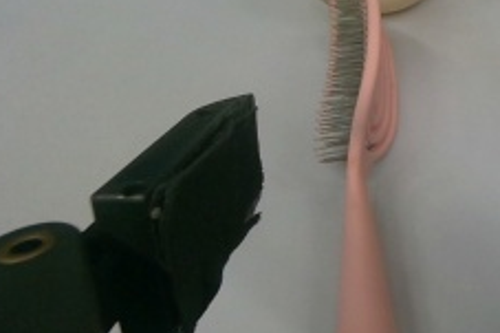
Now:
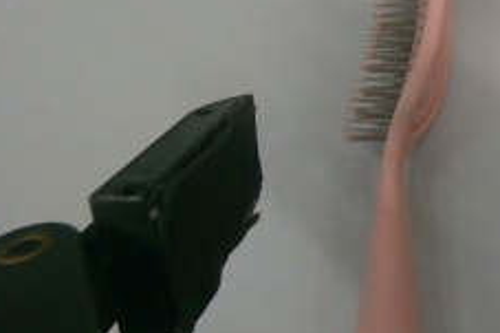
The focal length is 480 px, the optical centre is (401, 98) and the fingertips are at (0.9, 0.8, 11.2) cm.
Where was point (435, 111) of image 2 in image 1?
[389, 138]
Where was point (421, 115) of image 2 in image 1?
[377, 138]
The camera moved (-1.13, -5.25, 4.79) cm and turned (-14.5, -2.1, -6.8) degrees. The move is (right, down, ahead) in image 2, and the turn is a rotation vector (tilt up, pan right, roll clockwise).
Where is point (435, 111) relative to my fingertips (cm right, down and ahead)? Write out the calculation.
Match in image 1: (389, 138)
Lens distortion: small
With the camera's turn undone = (389, 138) rotated by (14.5, 2.1, 6.8) degrees = (409, 15)
Disparity in y = 15 - 111 = -96 px
Pixels from centre = 15 - 98 = -83 px
Depth = (focal length · move down - pixels from centre · move ahead) / disparity = (480 · (-5.25) - (-83) · 4.79) / (-96) = (-2520 - (-397.57)) / (-96) = -2122.43 / (-96) = 22.1 cm
Right of the camera = (x - centre x) · depth / focal length = (435 - 401) · 22.1 / 480 = 1.6 cm
Down from the camera = (y - centre y) · depth / focal length = (111 - 98) · 22.1 / 480 = 0.6 cm
From the fingertips = (right, down, depth) - fingertips = (1.6, 0.6, 22.1) - (0.9, 0.8, 11.2) = (0.7, -0.2, 10.9) cm
Would the fingertips close on that exact spot? no
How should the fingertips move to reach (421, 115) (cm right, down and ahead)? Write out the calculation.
Match in image 1: (377, 138)
Lens distortion: small
With the camera's turn undone = (377, 138) rotated by (14.5, 2.1, 6.8) degrees = (397, 14)
Disparity in y = 14 - 115 = -101 px
Pixels from centre = 14 - 98 = -84 px
Depth = (focal length · move down - pixels from centre · move ahead) / disparity = (480 · (-5.25) - (-84) · 4.79) / (-101) = (-2520 - (-402.36)) / (-101) = -2117.64 / (-101) = 21.0 cm
Right of the camera = (x - centre x) · depth / focal length = (421 - 401) · 21.0 / 480 = 0.9 cm
Down from the camera = (y - centre y) · depth / focal length = (115 - 98) · 21.0 / 480 = 0.7 cm
From the fingertips = (right, down, depth) - fingertips = (0.9, 0.7, 21.0) - (0.9, 0.8, 11.2) = (0.0, -0.1, 9.8) cm
Would the fingertips close on that exact spot? no
